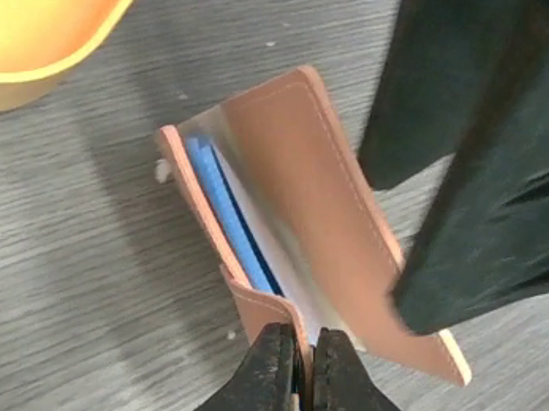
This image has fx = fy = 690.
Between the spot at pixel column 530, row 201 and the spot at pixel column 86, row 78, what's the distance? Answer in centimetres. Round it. My estimate is 16 centimetres.
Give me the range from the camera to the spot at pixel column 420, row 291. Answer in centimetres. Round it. 14 centimetres or so.
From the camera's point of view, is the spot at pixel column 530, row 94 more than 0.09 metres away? Yes.
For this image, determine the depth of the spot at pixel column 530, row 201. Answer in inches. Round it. That's 5 inches.
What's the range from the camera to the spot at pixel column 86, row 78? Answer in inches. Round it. Roughly 9 inches.
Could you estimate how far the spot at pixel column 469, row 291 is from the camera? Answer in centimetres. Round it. Maybe 14 centimetres.
